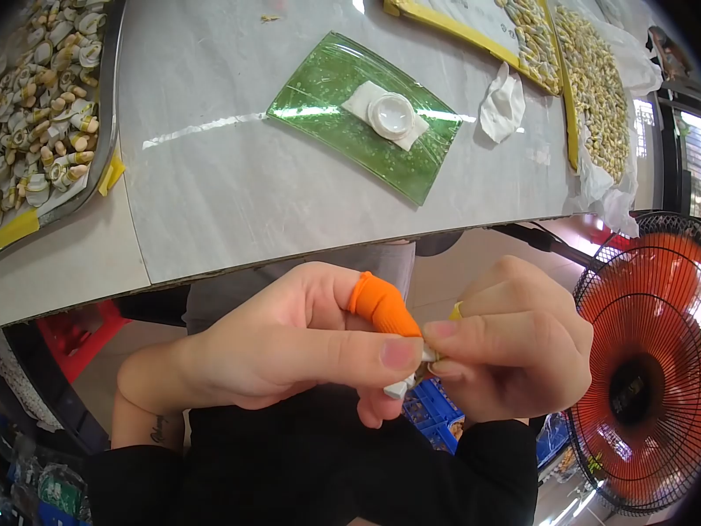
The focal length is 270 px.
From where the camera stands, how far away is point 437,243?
1.089 metres

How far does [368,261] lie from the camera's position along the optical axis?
1.085ft

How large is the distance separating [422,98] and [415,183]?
5.5 centimetres

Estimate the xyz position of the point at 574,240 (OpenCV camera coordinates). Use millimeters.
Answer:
(1772, -206, 1573)

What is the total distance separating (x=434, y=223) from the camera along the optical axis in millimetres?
174

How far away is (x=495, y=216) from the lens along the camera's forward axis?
0.191 m

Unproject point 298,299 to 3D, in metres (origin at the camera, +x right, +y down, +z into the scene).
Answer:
(-0.023, 0.016, 0.119)

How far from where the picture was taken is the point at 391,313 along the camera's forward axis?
0.110m

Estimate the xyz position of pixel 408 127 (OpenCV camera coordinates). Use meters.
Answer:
(0.034, -0.077, 0.138)

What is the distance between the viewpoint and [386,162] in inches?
5.77

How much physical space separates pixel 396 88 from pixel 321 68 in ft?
0.146

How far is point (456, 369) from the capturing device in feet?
0.261

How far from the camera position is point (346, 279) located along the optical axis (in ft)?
0.404

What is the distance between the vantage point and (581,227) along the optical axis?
5.275 feet

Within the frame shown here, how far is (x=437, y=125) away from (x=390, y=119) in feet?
0.114
